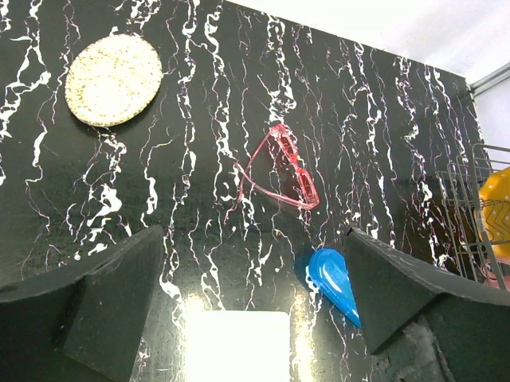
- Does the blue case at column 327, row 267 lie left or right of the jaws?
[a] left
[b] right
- b
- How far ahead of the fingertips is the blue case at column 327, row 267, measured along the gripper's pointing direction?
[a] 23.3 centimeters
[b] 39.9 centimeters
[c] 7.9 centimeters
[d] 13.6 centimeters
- d
